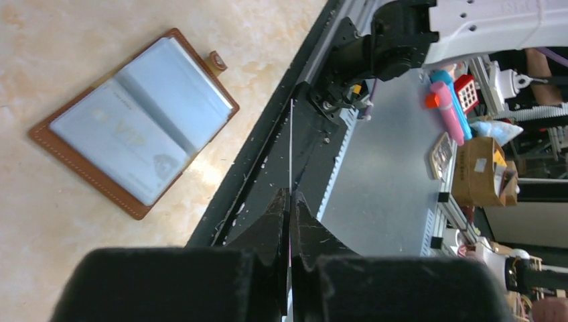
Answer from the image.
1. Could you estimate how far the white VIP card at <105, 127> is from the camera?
232 mm
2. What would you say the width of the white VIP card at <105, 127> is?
60 mm
